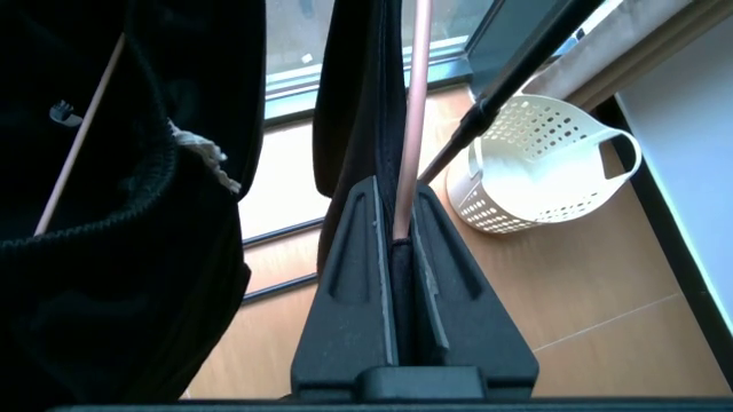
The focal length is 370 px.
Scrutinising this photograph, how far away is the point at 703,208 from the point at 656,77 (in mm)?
444

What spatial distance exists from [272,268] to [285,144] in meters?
0.416

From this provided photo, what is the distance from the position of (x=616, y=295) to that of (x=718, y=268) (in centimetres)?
30.5

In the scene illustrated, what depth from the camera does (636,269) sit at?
1.269 m

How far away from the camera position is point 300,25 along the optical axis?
1052 mm

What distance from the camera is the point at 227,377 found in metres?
1.056

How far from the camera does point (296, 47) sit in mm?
1130

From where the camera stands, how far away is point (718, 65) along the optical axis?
101.4cm

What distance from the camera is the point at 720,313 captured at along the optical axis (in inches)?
46.36

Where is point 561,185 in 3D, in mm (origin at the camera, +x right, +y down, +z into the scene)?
(624, -64, 1155)

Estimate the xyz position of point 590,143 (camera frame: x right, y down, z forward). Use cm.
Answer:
(64.4, -17.8, 103.9)

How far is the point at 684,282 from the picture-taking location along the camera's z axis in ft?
4.112

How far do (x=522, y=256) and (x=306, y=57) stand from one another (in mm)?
968

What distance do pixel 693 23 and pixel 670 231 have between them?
720 mm

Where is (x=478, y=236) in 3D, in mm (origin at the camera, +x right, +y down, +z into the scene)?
(386, 100, 1239)

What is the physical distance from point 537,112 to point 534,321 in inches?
25.87

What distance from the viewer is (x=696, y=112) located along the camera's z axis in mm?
1096

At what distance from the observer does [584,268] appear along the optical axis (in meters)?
1.250
